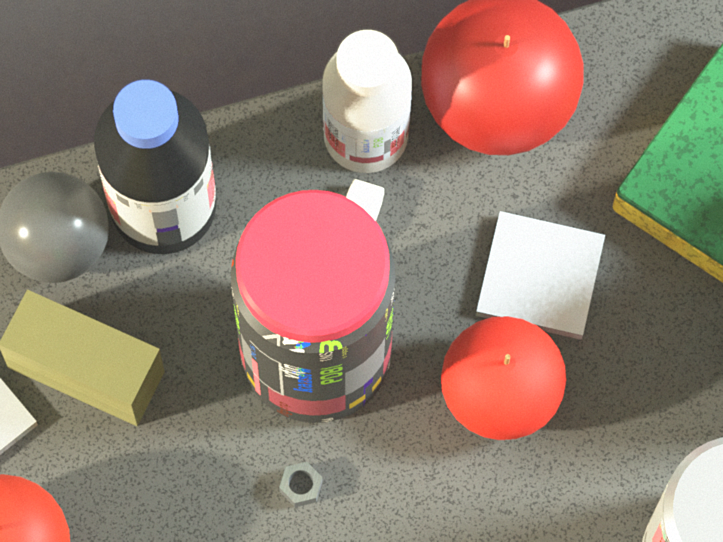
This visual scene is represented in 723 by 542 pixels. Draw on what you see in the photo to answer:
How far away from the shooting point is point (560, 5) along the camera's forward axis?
7.032 feet

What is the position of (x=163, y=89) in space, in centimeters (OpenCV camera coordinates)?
(-9.4, -8.7, 130.0)

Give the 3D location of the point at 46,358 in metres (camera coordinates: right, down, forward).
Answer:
(-0.157, 0.044, 1.356)

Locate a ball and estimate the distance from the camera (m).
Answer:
(53, 227), 1.363 m

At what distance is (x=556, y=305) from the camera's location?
1402 millimetres

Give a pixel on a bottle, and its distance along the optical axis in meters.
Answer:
[366,103], 1.353 meters

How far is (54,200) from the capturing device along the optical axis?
136.7cm

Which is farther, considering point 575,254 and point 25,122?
point 25,122

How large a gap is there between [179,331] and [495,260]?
0.167m

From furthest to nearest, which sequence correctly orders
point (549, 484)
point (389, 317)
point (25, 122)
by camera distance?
point (25, 122) > point (549, 484) > point (389, 317)

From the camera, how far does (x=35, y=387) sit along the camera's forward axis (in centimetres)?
139.5

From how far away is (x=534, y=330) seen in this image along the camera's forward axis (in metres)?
1.356

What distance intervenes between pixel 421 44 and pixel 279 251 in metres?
0.897

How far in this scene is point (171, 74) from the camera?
2041 mm

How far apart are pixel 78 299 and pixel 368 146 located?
0.170m

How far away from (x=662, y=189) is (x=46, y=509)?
0.354m

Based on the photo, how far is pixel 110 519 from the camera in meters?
1.374

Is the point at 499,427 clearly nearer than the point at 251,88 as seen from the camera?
Yes

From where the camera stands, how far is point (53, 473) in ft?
4.531
